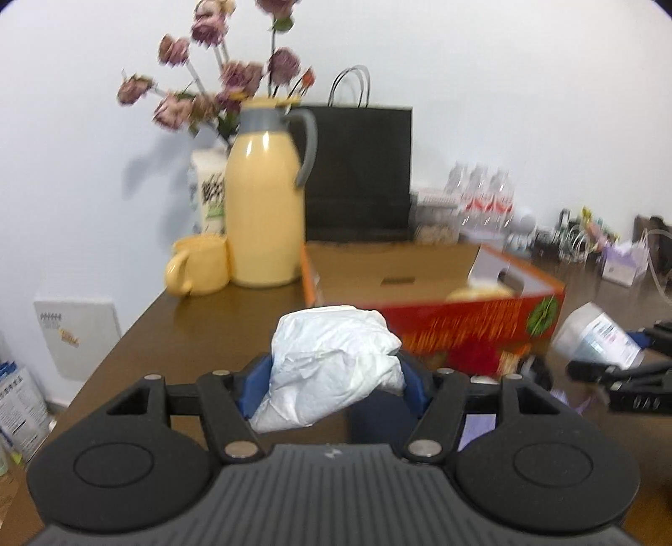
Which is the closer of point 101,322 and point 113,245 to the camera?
point 113,245

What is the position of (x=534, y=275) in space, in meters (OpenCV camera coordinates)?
(0.289, -0.007, 0.386)

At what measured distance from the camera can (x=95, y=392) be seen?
0.240 m

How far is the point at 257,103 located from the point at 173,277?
0.988 feet

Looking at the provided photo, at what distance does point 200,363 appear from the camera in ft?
1.017

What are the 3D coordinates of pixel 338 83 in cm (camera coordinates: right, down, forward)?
(0.9, -45.8, 62.8)

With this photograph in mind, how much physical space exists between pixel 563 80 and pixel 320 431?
109.5cm

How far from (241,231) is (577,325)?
46.9cm

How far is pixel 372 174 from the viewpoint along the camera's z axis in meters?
0.608

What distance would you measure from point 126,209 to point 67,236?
0.260m

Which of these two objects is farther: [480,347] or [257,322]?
[257,322]

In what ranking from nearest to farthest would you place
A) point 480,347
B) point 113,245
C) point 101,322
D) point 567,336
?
point 567,336
point 480,347
point 113,245
point 101,322

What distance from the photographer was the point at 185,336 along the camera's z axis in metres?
0.359

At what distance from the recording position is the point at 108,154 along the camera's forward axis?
0.629m

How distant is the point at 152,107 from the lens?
604 millimetres

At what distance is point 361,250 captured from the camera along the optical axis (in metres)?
0.503

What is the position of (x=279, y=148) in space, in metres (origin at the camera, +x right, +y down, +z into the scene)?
(-0.086, -0.208, 0.459)

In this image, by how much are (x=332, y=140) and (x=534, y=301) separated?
472mm

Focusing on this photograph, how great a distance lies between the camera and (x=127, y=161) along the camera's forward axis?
0.645 metres

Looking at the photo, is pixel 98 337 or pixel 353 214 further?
pixel 98 337

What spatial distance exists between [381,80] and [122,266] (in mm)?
840

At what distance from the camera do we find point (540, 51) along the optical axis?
1.922ft

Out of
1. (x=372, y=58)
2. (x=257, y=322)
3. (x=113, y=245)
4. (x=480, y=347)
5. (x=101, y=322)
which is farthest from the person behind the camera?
(x=101, y=322)
